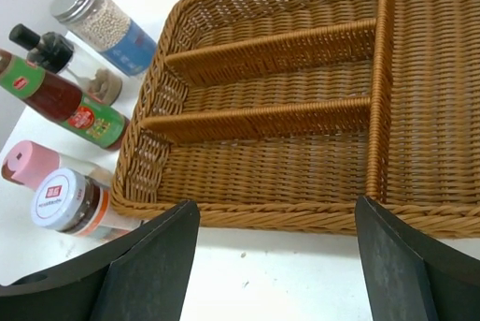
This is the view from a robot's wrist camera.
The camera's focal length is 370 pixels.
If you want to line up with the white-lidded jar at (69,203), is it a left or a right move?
left
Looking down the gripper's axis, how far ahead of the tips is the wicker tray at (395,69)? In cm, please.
21.4 cm
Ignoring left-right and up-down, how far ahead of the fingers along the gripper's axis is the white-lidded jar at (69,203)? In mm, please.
110 mm
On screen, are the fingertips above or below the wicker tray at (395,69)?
below
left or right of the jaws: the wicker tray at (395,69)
right
